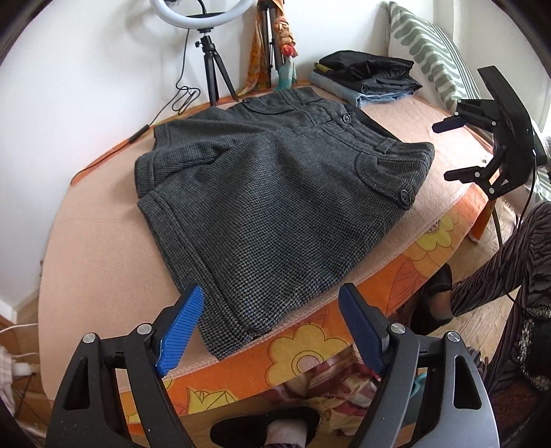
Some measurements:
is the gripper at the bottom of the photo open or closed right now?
it's open, with its two fingers spread well apart.
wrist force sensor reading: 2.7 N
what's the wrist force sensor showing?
it's showing 2.7 N.
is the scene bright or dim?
bright and well lit
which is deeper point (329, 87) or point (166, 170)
point (329, 87)
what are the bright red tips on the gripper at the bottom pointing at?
the tips are blue, and they point at the dark grey garment
